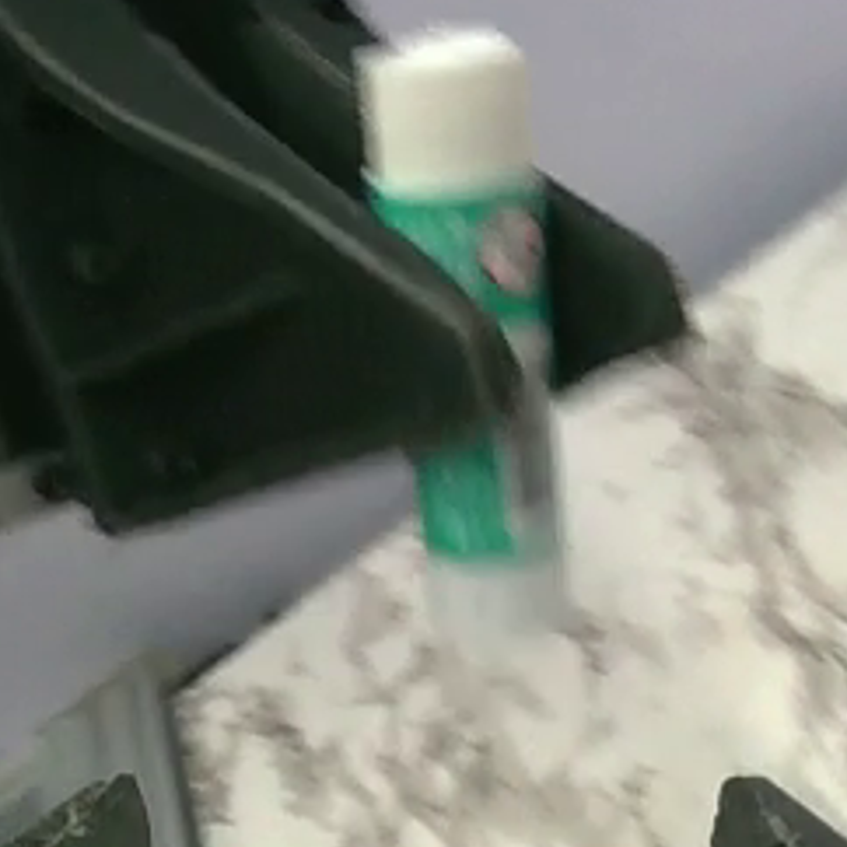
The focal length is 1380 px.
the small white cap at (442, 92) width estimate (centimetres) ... 2
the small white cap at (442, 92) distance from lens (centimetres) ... 15
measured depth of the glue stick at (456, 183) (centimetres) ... 16
